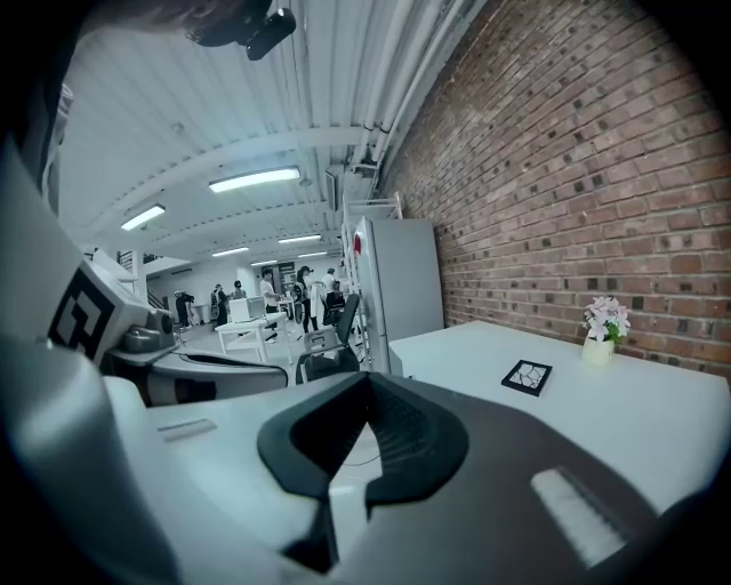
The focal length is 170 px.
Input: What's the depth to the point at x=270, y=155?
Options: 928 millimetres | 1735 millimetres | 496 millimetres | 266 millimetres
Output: 1735 millimetres
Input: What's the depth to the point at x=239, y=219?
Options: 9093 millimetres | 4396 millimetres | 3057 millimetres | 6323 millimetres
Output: 3057 millimetres
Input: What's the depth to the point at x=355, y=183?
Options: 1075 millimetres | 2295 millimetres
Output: 2295 millimetres
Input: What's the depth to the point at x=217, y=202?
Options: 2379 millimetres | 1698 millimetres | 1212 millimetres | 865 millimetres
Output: 2379 millimetres
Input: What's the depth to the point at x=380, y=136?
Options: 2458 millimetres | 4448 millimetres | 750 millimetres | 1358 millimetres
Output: 1358 millimetres
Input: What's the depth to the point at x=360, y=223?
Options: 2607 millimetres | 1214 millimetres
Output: 1214 millimetres
